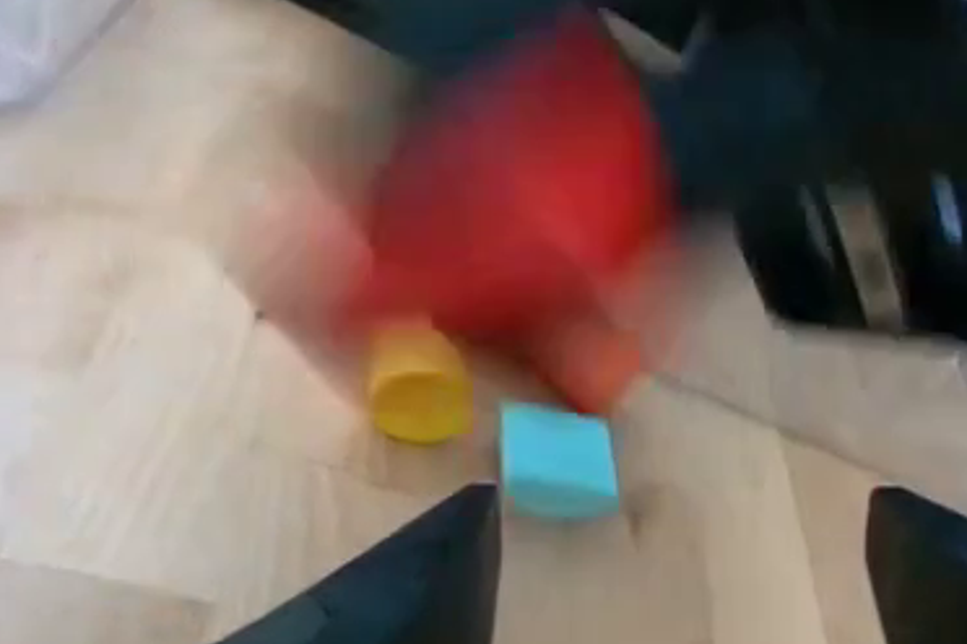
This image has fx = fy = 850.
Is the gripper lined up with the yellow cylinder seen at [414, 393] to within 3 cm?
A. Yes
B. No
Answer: B
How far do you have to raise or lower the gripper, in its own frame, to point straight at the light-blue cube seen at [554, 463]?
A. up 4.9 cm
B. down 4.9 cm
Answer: B
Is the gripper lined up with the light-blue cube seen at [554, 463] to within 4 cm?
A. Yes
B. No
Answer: B
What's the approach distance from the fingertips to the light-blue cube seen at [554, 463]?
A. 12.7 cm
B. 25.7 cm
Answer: A
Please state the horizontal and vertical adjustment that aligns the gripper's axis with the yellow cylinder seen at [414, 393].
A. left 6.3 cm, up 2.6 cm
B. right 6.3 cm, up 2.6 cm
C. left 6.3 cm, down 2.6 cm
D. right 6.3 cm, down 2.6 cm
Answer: C
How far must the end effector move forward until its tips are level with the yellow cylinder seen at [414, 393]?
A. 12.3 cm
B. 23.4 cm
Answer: A
